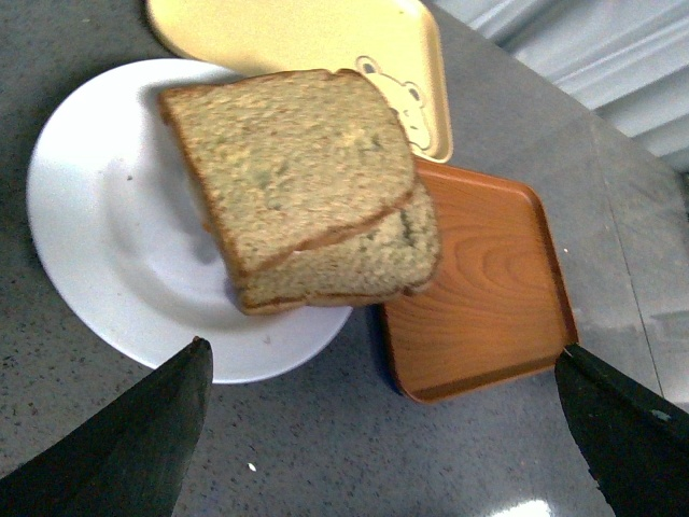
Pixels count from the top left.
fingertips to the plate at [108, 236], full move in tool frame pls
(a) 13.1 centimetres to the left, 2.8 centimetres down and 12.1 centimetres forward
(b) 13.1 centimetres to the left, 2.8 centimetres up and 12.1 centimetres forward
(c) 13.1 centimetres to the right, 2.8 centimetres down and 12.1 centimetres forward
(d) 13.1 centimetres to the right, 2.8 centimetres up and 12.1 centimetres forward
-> a
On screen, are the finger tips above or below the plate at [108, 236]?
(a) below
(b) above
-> a
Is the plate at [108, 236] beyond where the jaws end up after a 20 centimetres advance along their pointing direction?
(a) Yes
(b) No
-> b
